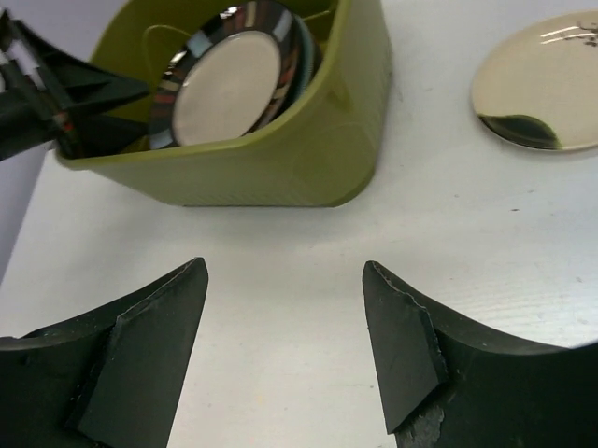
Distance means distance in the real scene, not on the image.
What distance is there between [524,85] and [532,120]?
0.042m

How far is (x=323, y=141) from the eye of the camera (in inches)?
11.91

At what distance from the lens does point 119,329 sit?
80 millimetres

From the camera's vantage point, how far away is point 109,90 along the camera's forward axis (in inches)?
14.15

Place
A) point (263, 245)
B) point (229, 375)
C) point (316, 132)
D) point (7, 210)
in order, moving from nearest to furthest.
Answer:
1. point (316, 132)
2. point (229, 375)
3. point (263, 245)
4. point (7, 210)

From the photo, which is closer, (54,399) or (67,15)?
(54,399)

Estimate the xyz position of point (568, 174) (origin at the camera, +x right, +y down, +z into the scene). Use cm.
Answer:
(22.9, -4.7, 30.8)

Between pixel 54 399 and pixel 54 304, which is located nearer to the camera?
pixel 54 399

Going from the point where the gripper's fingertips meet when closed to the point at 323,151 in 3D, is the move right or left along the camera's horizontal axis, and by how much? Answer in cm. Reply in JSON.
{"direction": "right", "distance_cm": 2.7}

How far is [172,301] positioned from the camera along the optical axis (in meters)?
0.112

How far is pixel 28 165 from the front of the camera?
86.4 centimetres

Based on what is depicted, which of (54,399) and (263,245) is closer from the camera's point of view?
(54,399)

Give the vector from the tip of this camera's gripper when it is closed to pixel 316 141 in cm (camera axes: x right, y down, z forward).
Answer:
(2.0, -8.8, 14.7)

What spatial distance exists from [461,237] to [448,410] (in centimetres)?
29.0

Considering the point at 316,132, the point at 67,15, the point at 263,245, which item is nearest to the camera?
the point at 316,132

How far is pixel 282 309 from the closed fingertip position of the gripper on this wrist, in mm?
256

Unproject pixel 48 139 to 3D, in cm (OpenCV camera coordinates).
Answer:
(-25.7, -9.2, 37.0)

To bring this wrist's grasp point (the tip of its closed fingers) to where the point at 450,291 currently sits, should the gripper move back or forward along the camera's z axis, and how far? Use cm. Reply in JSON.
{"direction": "forward", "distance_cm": 17.0}

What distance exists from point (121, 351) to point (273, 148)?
0.728 ft

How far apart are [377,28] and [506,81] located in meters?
0.138

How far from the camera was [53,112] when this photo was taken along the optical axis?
34.1 centimetres

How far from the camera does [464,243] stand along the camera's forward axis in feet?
1.077

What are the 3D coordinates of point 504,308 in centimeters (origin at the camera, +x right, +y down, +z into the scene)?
(16.6, 6.4, 29.4)

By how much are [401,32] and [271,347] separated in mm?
413

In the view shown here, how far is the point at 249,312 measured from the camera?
0.415 meters

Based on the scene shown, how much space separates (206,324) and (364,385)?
0.205 m

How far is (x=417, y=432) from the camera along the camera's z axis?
0.086 metres
